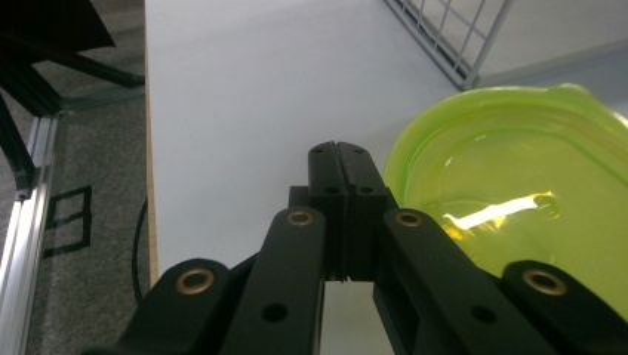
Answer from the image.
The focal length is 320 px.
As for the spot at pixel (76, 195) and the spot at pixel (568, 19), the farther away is the spot at pixel (76, 195).
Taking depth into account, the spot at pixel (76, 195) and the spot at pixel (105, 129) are 0.282 m apart.
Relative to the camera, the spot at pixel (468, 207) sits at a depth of 0.156 m.
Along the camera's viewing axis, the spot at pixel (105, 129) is 1.189 m out.
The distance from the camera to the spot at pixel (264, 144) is 0.195 m.
